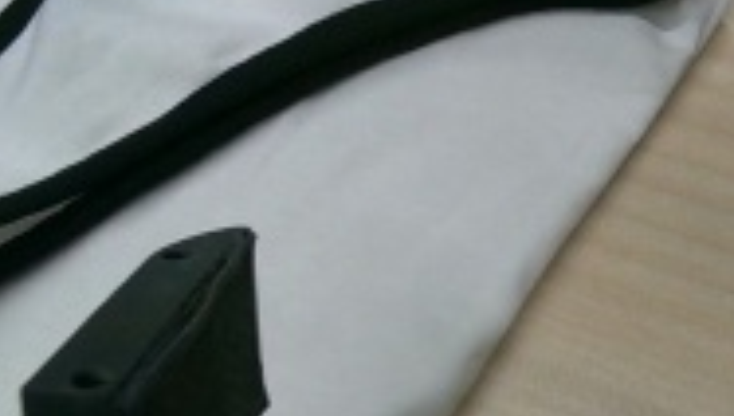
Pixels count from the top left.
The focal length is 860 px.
Query: Could you estimate how far pixel [410, 249] is from the camera in millimetres? Leave out the unit.
Result: 163
Query: What depth would a depth sensor at the camera report for pixel [355, 355] in millimetres? Leave out the unit.
Result: 152
Query: Distance between pixel [143, 315] and pixel [300, 135] please
[millimetres] Leave out the unit.
Result: 106
Query: How far back from the lens is pixel [531, 162] in millimetres? Leave out the unit.
Result: 168
Query: How far does the camera sit from pixel [300, 135] in millimetres? Leave out the unit.
Result: 184
